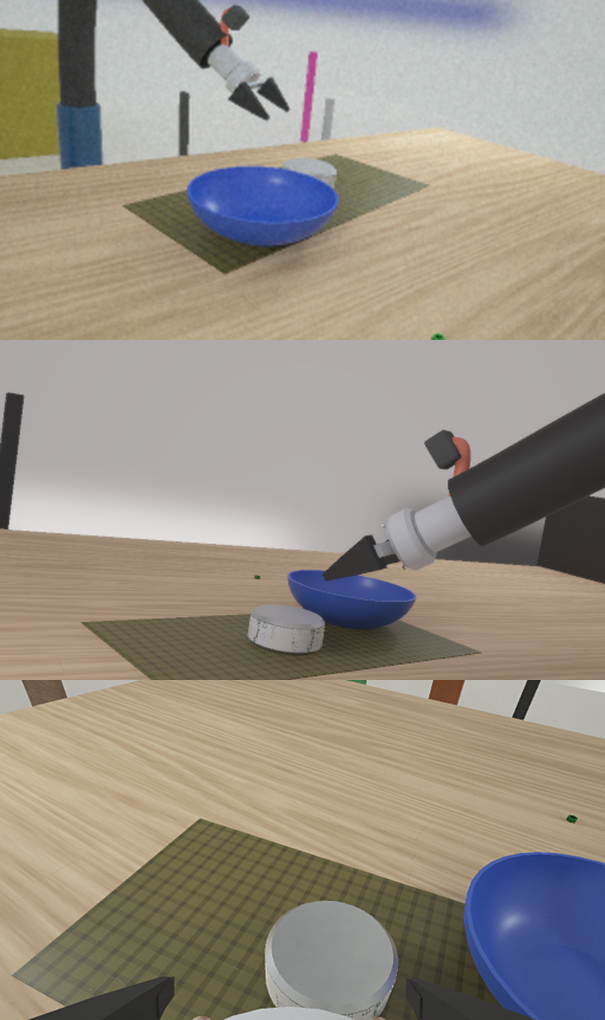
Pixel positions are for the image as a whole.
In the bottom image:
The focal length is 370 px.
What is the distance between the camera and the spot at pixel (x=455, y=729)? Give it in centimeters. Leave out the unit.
63.7
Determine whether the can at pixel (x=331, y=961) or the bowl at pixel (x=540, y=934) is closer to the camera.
can
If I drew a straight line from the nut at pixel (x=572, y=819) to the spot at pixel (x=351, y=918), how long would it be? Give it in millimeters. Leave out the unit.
333
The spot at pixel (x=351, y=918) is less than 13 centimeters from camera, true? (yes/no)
No
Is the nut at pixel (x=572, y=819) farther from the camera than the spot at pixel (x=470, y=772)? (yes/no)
No
